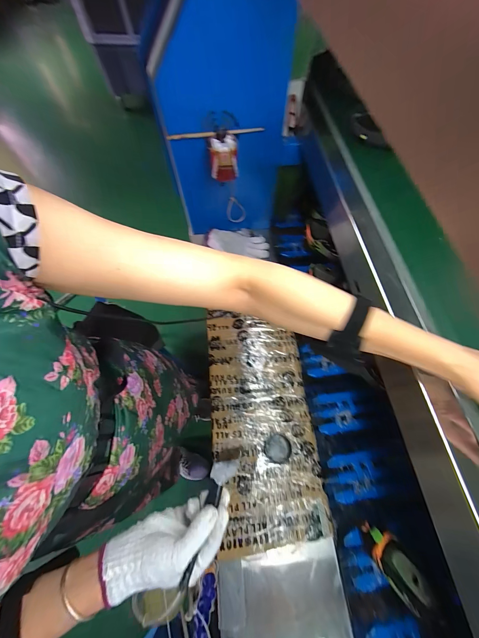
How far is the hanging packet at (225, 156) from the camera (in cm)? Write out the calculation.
Edges: (222, 130), (223, 183)
Actual span ≈ 13.0 cm
Span in the image = sqrt((223 - 222)^2 + (183 - 130)^2) = 53 px
Focal length ≈ 250 px
Distance = focal length * actual span / span in the image = 250 * 13.0 / 53 = 61.3 cm
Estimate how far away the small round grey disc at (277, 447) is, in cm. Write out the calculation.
Edges: (277, 433), (277, 464)
Actual span ≈ 7.1 cm
Span in the image = 464 - 433 = 31 px
Distance = focal length * actual span / span in the image = 250 * 7.1 / 31 = 57.3 cm
